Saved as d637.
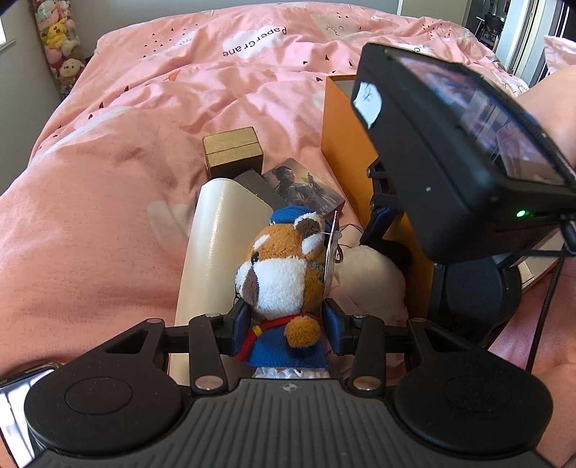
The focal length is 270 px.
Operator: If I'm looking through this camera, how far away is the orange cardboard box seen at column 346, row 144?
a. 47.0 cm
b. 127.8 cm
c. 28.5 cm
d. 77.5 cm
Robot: c
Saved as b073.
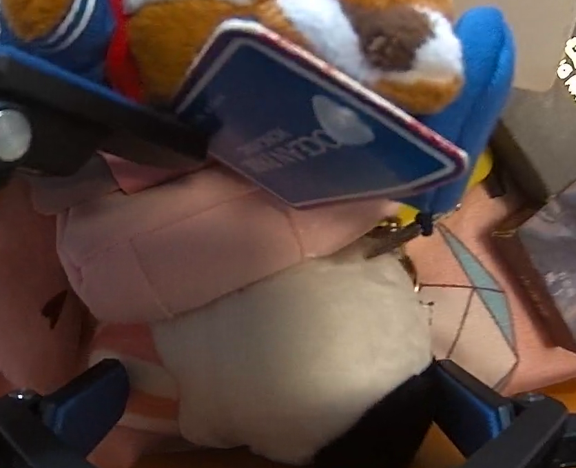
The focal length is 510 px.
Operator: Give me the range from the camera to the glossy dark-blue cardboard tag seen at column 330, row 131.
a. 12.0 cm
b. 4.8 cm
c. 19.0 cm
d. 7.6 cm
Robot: d
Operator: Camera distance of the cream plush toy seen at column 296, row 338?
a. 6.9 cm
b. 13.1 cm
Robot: b
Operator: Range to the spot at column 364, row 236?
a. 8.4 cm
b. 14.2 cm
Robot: b
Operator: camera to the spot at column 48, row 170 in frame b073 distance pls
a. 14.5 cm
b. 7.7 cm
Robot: b
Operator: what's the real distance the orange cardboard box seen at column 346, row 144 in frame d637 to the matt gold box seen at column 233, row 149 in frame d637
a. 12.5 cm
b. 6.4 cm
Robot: a
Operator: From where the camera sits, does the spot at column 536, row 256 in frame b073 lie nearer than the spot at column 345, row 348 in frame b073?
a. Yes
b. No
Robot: b
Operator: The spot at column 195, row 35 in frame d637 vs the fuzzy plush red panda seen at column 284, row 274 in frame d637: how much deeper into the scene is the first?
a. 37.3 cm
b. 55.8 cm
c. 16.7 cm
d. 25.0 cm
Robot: a
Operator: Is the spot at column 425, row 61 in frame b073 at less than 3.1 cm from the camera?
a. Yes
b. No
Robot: b
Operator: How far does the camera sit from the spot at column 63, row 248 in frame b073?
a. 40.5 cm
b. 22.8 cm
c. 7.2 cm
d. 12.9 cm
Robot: d
